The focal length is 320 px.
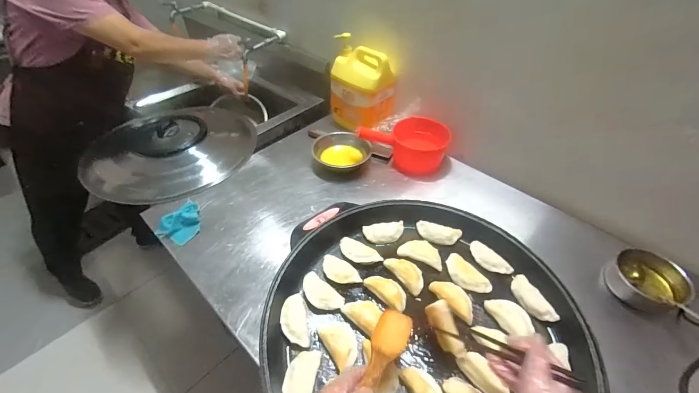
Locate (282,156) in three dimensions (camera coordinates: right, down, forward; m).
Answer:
(-0.218, -0.130, 1.040)

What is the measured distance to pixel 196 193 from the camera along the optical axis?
864mm

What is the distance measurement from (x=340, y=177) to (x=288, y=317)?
1.573 ft

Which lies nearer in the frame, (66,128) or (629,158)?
(629,158)

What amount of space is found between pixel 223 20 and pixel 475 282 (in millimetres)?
1609

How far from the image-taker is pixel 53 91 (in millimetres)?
1028

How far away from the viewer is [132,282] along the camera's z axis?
154.0 centimetres

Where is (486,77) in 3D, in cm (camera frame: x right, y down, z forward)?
(51.2, -44.4, 116.9)

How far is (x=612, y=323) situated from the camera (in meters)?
0.656

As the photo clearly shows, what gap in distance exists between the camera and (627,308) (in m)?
0.651

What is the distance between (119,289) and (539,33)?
6.754ft

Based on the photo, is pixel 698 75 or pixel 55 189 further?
pixel 55 189

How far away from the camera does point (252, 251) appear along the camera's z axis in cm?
76.6

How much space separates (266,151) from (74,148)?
712 mm

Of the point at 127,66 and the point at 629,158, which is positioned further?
the point at 127,66

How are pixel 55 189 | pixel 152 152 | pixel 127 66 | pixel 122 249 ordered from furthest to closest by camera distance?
pixel 122 249
pixel 55 189
pixel 127 66
pixel 152 152

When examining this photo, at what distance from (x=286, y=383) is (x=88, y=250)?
150.4 cm

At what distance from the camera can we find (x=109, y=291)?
1.493 meters

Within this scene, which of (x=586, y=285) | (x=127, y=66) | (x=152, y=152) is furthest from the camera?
(x=127, y=66)

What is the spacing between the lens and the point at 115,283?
59.42 inches

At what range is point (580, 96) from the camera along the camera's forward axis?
38.28 inches

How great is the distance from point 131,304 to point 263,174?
1.111 m

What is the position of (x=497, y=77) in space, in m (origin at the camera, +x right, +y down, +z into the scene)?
(0.548, -0.438, 1.158)
